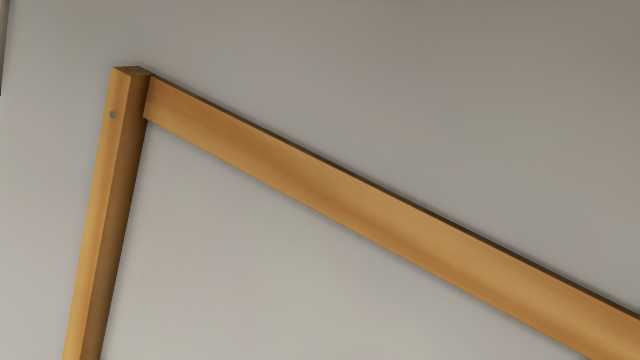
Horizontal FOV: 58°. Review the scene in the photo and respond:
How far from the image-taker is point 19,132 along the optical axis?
777 mm

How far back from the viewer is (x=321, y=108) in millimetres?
550

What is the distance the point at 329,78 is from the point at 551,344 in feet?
1.004

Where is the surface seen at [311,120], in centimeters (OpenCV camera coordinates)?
(-0.8, -5.8, 55.8)

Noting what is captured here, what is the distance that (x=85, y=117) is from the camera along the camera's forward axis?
0.709m

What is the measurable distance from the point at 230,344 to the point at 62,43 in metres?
0.417

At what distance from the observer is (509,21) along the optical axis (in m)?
0.454

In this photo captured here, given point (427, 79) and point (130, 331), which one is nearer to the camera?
point (427, 79)

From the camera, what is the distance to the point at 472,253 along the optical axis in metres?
0.494

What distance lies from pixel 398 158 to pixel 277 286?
202mm

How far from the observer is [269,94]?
57.5cm

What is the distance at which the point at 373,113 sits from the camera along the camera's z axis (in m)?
0.525

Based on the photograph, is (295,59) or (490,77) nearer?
(490,77)

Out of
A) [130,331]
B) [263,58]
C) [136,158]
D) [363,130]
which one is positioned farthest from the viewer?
[130,331]

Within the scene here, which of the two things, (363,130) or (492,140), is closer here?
(492,140)

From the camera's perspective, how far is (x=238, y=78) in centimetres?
58.9

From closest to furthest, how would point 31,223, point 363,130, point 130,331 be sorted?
point 363,130 < point 130,331 < point 31,223

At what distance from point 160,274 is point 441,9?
451 millimetres

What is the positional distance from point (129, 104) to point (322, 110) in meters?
0.221

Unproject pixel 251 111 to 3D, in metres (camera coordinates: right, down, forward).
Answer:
(-0.070, -0.070, 0.589)

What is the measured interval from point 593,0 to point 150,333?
0.614 m

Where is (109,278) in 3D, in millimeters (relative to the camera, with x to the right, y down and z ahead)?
(-267, 125, 728)

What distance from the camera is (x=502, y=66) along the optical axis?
464 millimetres
